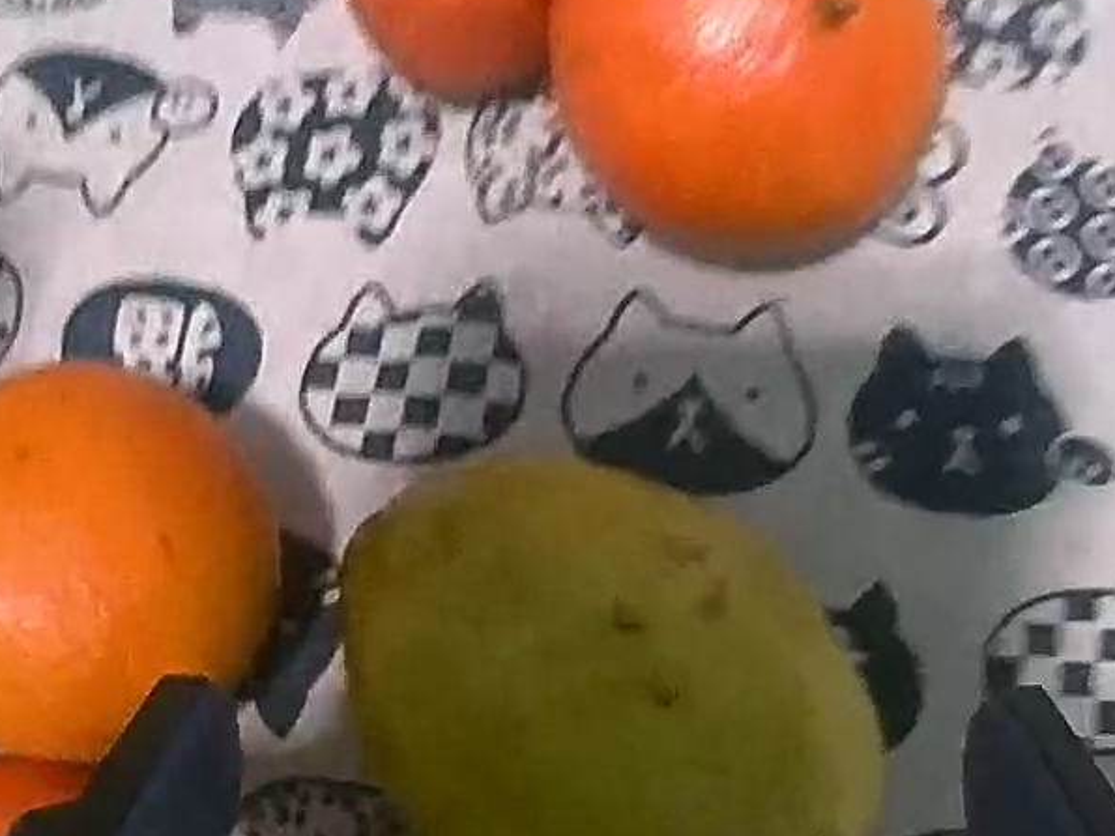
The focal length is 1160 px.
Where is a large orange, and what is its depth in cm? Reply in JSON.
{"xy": [743, 25], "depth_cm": 16.1}
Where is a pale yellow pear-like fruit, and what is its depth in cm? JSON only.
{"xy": [608, 709], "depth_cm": 13.0}
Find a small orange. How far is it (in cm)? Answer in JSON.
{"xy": [79, 539], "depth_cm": 14.3}
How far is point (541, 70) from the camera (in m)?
0.200
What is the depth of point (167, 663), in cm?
14.8
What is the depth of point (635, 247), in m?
0.210
